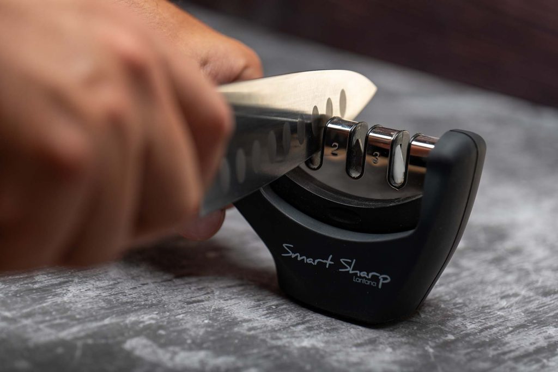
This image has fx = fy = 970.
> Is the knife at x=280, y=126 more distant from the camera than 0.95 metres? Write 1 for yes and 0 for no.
0
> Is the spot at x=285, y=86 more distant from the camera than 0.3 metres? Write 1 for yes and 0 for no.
1
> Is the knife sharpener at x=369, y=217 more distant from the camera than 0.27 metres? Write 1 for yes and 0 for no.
1
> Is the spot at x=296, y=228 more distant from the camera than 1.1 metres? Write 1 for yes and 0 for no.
0
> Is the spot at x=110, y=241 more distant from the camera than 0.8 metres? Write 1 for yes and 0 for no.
0
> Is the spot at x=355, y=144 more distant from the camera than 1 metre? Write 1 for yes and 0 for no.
0
